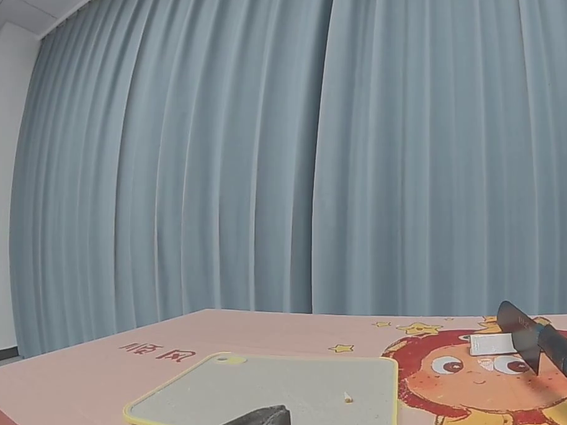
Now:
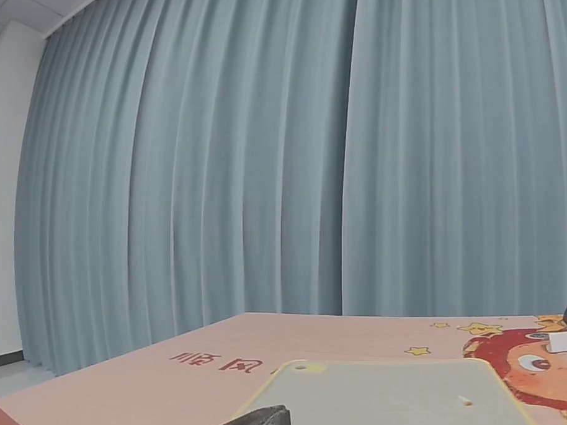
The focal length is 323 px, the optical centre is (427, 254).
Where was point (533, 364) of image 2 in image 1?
[445, 366]
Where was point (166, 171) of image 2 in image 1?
[150, 171]
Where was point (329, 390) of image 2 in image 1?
[234, 379]
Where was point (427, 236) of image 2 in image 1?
[396, 236]
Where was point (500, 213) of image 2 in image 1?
[468, 212]
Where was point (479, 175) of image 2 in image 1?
[448, 174]
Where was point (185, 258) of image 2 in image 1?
[166, 256]
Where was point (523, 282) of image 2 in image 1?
[492, 283]
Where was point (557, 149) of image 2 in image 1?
[528, 148]
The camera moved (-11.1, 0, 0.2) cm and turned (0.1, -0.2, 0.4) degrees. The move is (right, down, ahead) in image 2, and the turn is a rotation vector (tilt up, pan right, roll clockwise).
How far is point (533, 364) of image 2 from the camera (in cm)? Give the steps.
Same point in image 1: (445, 366)
Lens distortion: too large to triangulate
Estimated depth ≈ 38.8 cm
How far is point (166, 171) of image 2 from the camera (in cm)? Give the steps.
Same point in image 1: (150, 171)
Lens distortion: too large to triangulate
Estimated depth ≈ 125.3 cm
